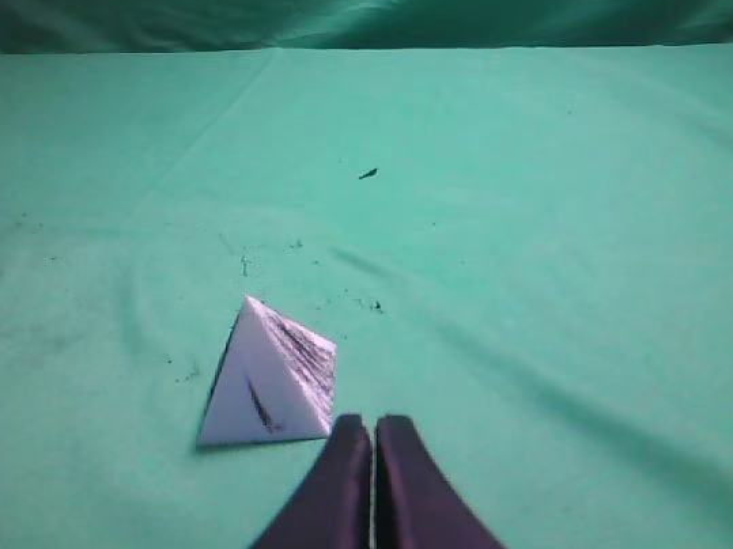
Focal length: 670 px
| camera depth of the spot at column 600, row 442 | 0.268 m. |
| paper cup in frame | N. |
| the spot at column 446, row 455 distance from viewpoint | 0.273 m. |
